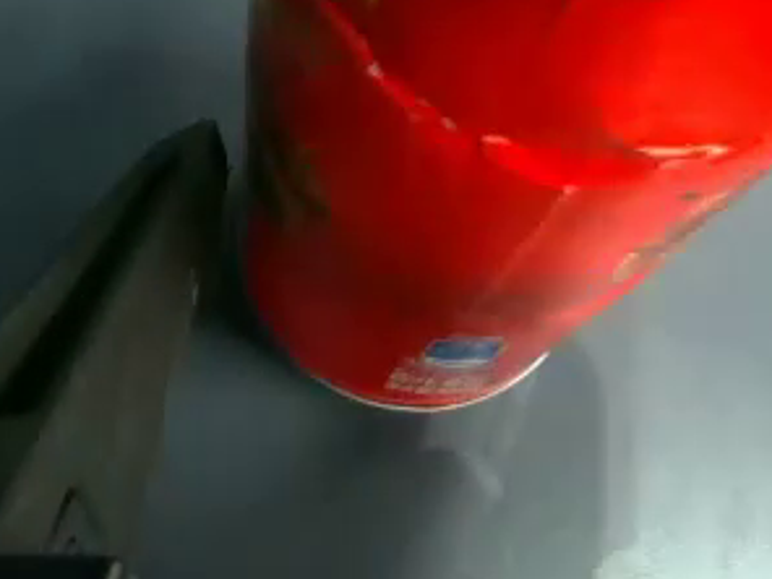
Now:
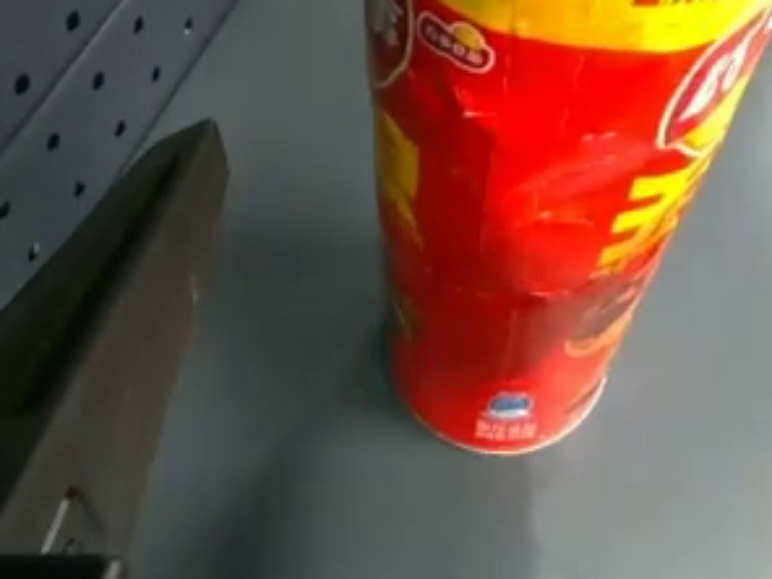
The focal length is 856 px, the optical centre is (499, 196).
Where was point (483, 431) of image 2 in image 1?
[400, 383]
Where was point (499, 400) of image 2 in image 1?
[445, 345]
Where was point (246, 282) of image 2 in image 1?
out of view
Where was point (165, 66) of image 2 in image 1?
out of view
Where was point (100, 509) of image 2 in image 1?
on the gripper
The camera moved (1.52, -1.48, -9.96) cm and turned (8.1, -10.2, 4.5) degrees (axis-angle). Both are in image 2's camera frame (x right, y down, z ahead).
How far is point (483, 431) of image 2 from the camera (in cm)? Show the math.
Match in image 1: (400, 383)
Lens distortion: small
With the camera's turn undone = (400, 383) rotated by (-8.1, 10.2, -4.5) degrees = (573, 516)
Disparity in x = 573 - 483 = 90 px
Pixels from centre = 573 - 499 = 74 px
Depth = (focal length · move right - pixels from centre · move ahead) / disparity = (856 · 1.52 - 74 · (-9.96)) / 90 = (1301.12 - (-737.04)) / 90 = 2038.16 / 90 = 22.6 cm
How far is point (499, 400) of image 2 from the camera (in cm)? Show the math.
Match in image 1: (445, 345)
Lens distortion: small
With the camera's turn undone = (445, 345) rotated by (-8.1, 10.2, -4.5) degrees = (616, 473)
Disparity in x = 616 - 499 = 117 px
Pixels from centre = 616 - 499 = 117 px
Depth = (focal length · move right - pixels from centre · move ahead) / disparity = (856 · 1.52 - 117 · (-9.96)) / 117 = (1301.12 - (-1165.32)) / 117 = 2466.44 / 117 = 21.1 cm
